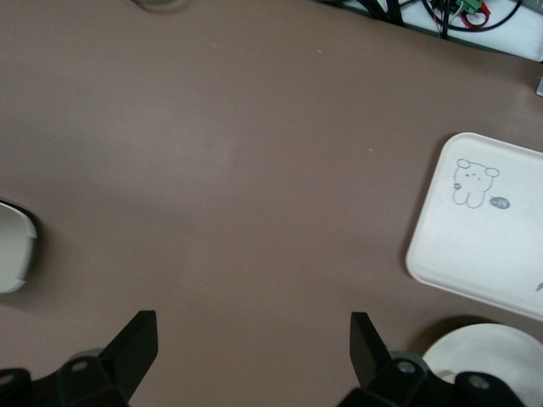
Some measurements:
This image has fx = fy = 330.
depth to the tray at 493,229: 461 mm
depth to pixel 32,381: 103 mm
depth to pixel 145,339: 137 mm
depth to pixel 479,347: 465 mm
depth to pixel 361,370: 132 mm
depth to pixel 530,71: 453 mm
